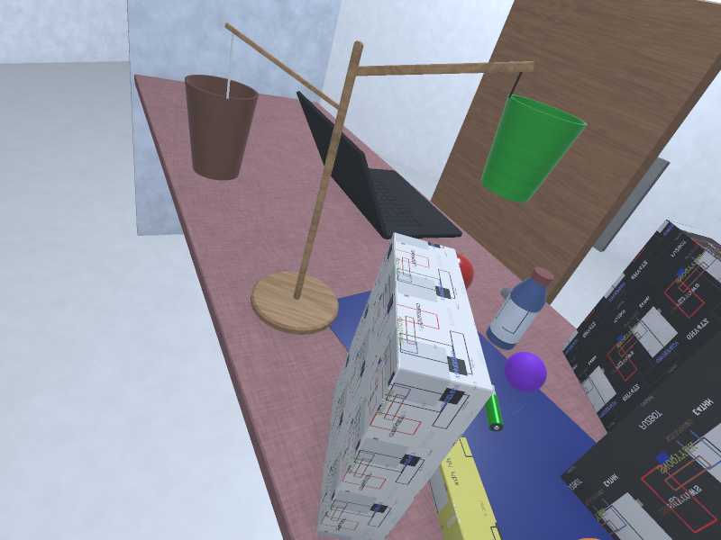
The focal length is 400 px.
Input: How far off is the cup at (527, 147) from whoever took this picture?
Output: 39.7 cm
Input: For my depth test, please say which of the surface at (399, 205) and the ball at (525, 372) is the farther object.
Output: The surface at (399, 205)
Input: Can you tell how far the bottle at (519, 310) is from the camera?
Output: 61.1 cm
